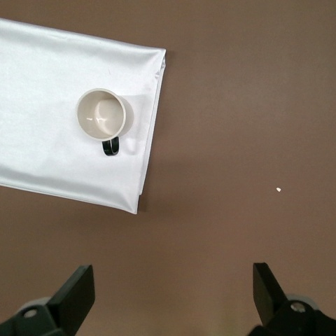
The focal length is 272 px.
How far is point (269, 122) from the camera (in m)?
0.570
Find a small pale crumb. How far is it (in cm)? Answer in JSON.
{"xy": [279, 190], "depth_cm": 59.0}
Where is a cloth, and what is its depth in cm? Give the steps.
Position in the image: (30, 105)
Edges: (37, 192), (68, 32)
Size in the image = √((68 - 37)² + (192 - 32)²) = 163 px
True size ≈ 34.7 cm
Depth = focal length · true size / size in the image = 272 · 34.7 / 163 = 57.9 cm
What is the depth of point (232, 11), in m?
0.541
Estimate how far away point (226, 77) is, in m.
0.559
